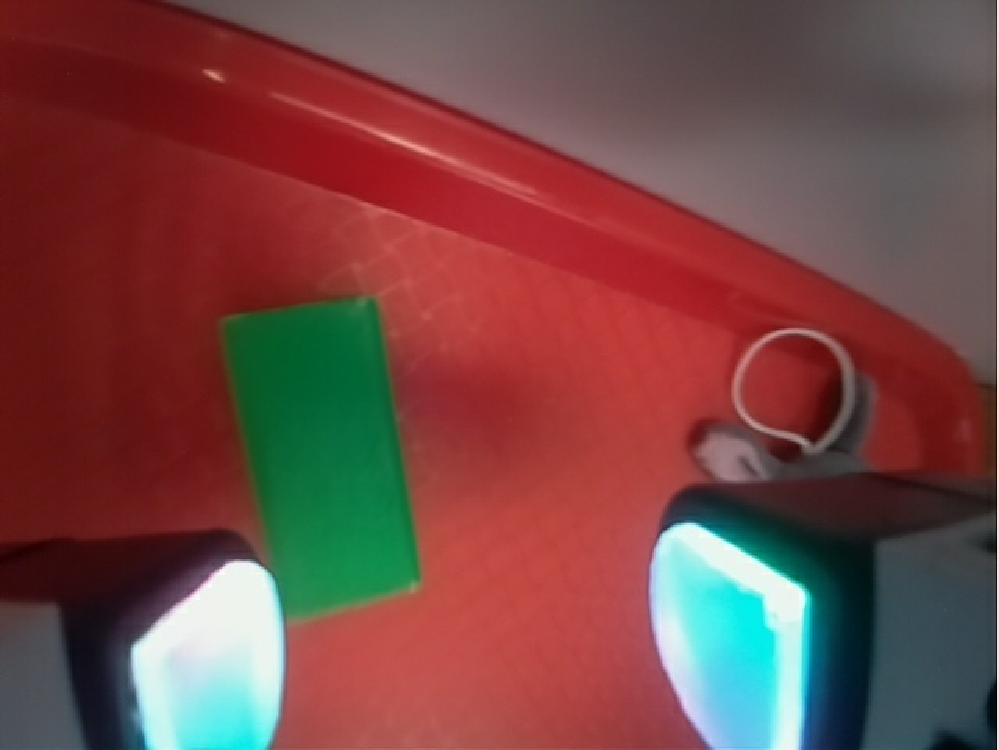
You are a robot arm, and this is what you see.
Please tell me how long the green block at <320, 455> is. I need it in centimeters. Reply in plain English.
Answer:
At its longest, the green block at <320, 455> measures roughly 6.5 centimeters.
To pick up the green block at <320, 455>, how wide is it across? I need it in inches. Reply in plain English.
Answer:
A gripper closing on the green block at <320, 455> needs an opening of about 1.2 inches.
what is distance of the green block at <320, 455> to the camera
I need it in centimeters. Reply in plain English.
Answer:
The green block at <320, 455> has a depth from the camera of 10.5 centimeters.
